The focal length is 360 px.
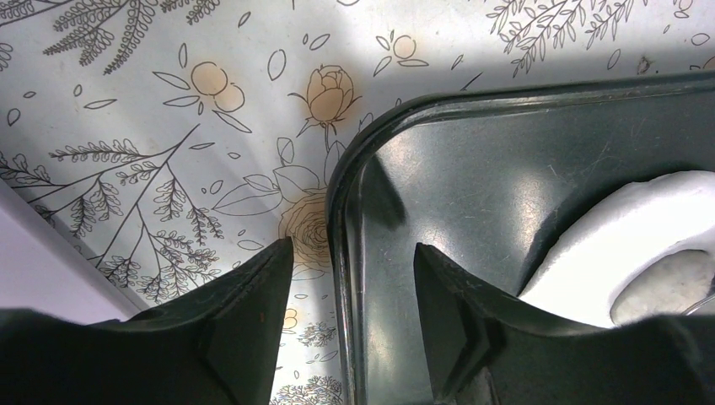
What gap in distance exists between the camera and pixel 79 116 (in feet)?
0.36

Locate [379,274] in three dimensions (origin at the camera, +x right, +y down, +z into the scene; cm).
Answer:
(0.9, 3.2, 17.0)

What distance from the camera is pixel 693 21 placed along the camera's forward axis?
139 mm

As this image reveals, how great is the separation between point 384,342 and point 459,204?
89mm

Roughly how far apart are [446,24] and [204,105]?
0.08 meters

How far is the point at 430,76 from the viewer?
0.13m

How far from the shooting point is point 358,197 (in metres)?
0.15

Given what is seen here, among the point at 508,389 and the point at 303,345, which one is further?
the point at 303,345

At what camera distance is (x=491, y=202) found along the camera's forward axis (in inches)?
6.40

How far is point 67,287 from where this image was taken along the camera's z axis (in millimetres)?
132

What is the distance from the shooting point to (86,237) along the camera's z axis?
0.13m

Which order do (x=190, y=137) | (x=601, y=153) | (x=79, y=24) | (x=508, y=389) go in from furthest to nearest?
(x=601, y=153) > (x=190, y=137) > (x=79, y=24) > (x=508, y=389)

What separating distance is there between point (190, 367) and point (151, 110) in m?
0.09

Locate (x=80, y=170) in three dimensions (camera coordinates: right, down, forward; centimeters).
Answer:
(-9.2, -1.2, 11.8)

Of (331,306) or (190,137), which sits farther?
(331,306)

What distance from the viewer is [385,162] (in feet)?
0.46

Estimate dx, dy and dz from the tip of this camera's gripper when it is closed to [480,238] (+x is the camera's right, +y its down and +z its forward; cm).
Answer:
(6.0, -0.3, 2.3)

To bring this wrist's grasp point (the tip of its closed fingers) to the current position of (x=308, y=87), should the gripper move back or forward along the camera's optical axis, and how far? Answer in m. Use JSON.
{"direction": "back", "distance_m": 0.029}

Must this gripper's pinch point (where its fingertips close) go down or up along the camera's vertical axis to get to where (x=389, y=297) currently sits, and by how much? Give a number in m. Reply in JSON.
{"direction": "down", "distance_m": 0.026}

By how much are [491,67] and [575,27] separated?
34 millimetres

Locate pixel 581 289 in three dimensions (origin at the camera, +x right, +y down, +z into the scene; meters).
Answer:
(0.122, 0.046, 0.197)

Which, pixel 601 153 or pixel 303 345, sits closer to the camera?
pixel 601 153

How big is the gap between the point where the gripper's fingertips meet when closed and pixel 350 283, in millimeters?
27

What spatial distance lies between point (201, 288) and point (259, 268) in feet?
0.06

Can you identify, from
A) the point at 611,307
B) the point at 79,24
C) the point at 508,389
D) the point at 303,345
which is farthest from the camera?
the point at 611,307

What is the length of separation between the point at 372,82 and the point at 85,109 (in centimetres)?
9.0

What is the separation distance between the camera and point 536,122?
14.6 cm
